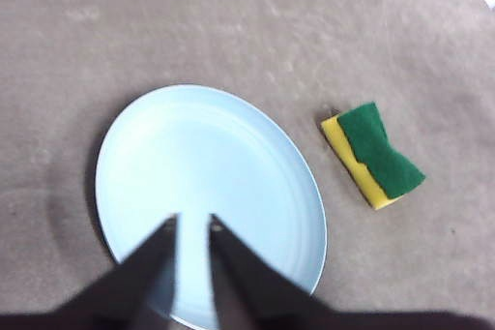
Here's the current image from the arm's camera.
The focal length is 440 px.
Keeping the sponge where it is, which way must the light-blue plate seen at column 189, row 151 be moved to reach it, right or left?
right
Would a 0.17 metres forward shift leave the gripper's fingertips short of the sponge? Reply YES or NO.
YES.
